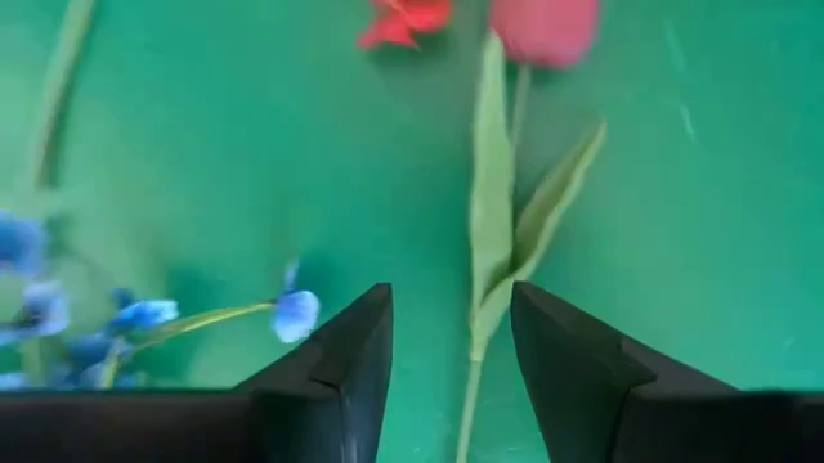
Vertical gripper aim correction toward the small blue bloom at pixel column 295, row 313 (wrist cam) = Down.
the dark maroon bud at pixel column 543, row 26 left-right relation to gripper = Right.
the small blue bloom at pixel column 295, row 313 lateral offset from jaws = Left: 2.4 in.
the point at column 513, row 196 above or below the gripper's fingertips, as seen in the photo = Above.
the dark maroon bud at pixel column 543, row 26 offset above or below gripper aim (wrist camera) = Up: 2.8 in.
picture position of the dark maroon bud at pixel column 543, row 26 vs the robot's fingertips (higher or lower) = Higher.
